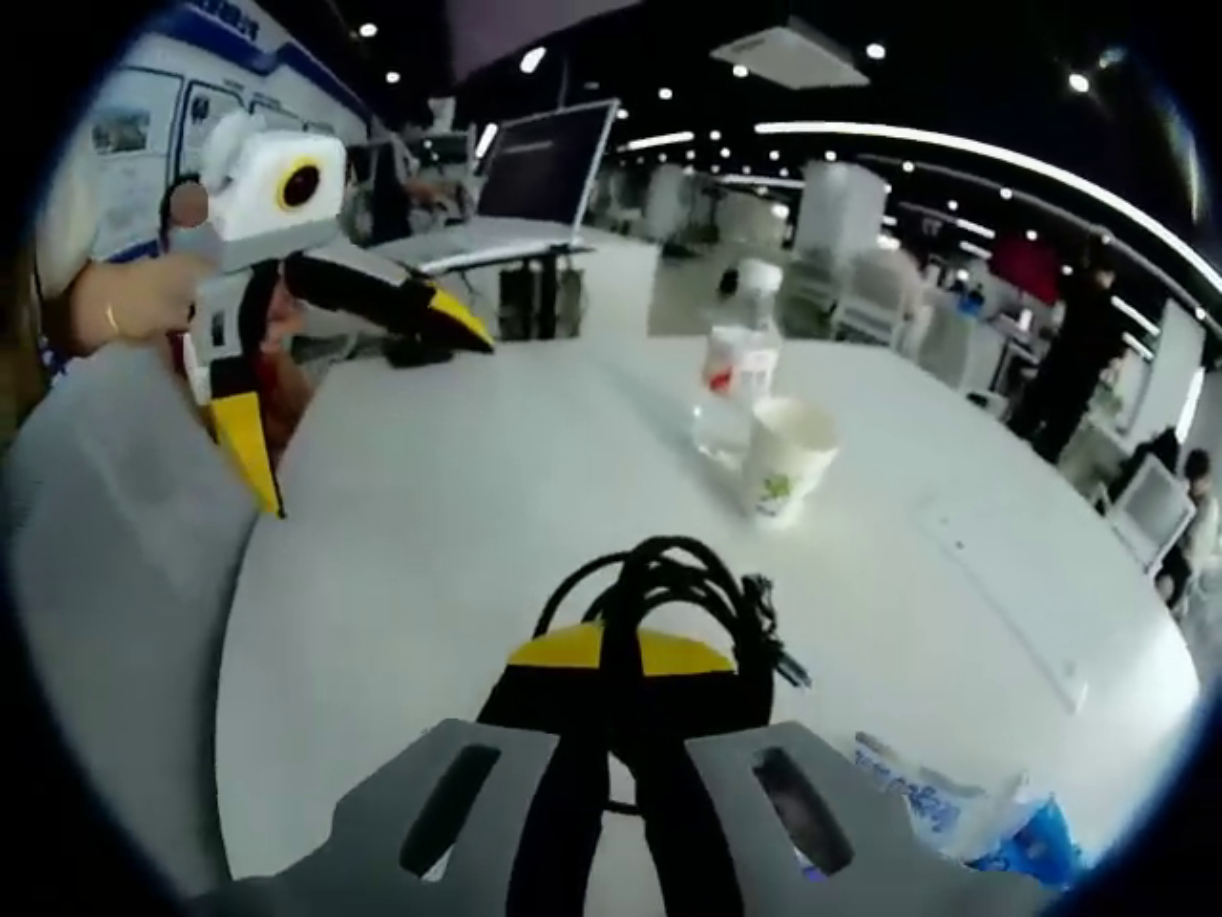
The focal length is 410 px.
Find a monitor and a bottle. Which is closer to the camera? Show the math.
Monitor: at (545, 157), depth ~ 53.9 cm
Bottle: at (745, 342), depth ~ 29.7 cm
Depths: 29.7 < 53.9
Closer to the camera: bottle
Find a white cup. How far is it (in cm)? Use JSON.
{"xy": [787, 472], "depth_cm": 25.9}
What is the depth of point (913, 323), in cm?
211.6
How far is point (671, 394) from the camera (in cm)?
46.2
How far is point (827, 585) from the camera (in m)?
0.246
